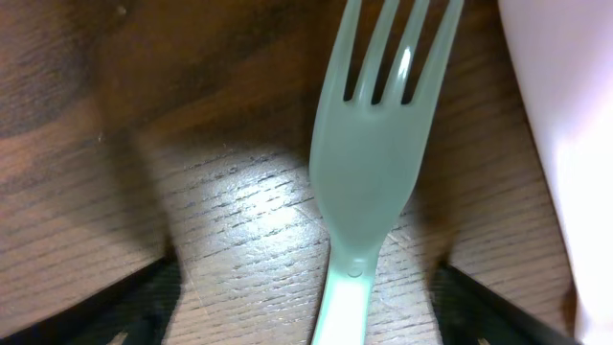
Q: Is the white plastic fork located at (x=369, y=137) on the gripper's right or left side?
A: Right.
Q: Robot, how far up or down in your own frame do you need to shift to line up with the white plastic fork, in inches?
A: 1.9 in up.
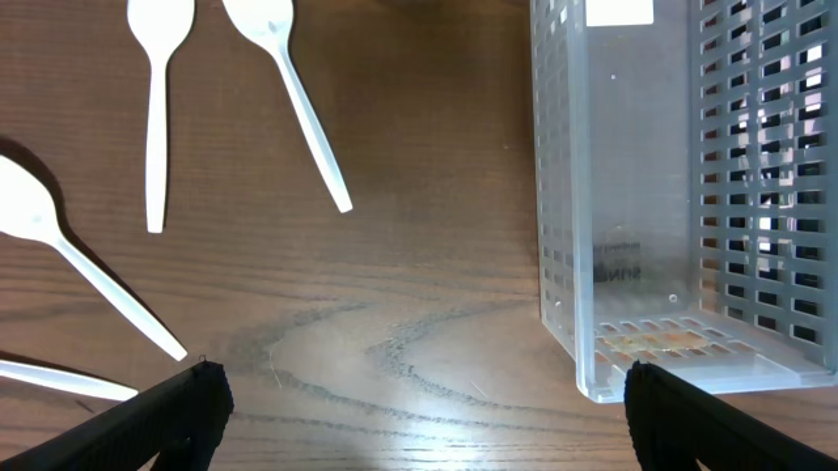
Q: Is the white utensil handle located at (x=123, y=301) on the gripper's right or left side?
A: Left.
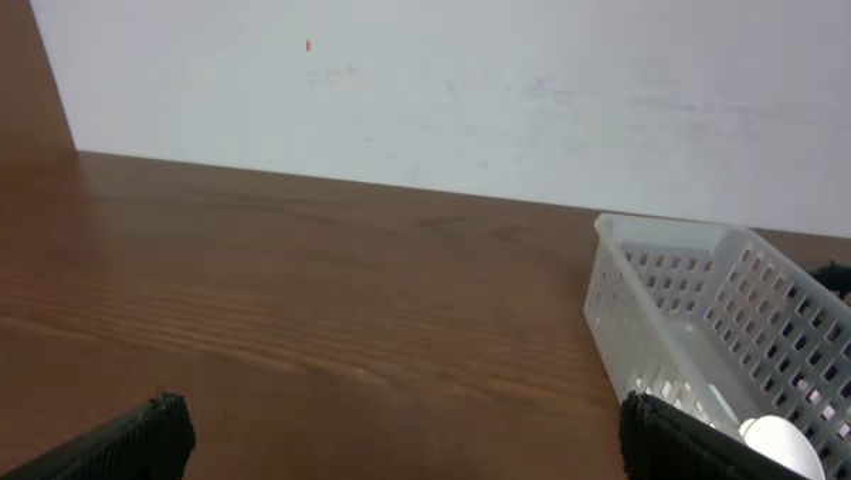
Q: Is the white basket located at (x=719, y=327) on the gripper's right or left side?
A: Right.
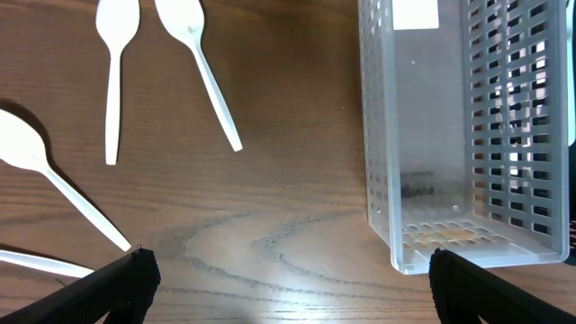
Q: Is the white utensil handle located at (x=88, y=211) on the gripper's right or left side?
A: Left.
